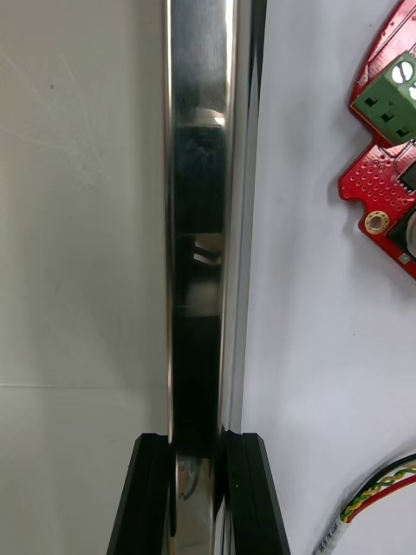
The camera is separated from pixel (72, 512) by 13.2 centimetres.
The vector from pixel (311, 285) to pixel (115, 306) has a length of 5.8 centimetres.
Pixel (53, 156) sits 8.9 centimetres from the camera.
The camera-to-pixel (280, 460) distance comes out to 12.1 centimetres.
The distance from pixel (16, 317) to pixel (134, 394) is 4.4 centimetres.
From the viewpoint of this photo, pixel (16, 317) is 10.5 centimetres away.
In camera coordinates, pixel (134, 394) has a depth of 11.3 centimetres.
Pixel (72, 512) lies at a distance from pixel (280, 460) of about 8.4 centimetres.
